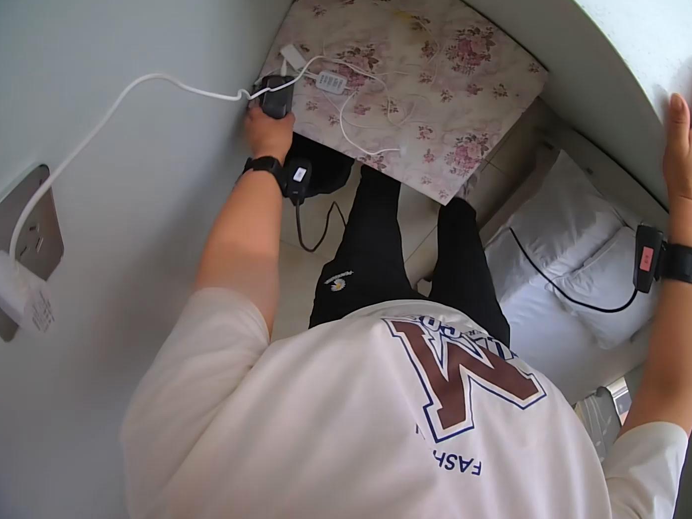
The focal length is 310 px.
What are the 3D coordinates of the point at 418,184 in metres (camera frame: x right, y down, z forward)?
(0.157, -0.164, 0.637)

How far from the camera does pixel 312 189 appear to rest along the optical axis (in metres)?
0.882

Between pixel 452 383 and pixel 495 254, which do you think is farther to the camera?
pixel 495 254

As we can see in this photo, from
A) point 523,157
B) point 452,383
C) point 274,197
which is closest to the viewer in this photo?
point 452,383

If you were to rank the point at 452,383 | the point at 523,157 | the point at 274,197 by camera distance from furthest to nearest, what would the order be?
the point at 523,157
the point at 274,197
the point at 452,383

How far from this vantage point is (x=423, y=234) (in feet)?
4.128

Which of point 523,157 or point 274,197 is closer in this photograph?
point 274,197

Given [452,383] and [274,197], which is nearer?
[452,383]

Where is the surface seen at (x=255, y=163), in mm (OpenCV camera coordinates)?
(-131, -135, 408)

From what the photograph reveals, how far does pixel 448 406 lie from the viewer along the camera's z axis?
7.63 inches

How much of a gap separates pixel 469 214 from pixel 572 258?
0.357 metres

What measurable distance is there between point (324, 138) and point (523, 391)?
555 mm

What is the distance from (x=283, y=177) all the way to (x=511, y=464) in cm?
42.7

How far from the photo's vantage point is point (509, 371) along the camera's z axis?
0.744 ft

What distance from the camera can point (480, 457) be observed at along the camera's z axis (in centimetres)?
16.1

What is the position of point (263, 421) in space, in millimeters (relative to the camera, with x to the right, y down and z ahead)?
(-53, 100, 165)

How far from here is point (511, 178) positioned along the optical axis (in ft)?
3.222

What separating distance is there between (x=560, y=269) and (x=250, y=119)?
2.859ft

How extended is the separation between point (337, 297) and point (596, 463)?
0.462 m

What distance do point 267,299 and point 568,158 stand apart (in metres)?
0.888

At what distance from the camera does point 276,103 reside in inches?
18.97

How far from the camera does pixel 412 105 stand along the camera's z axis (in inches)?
20.46

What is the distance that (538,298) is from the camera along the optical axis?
32.03 inches
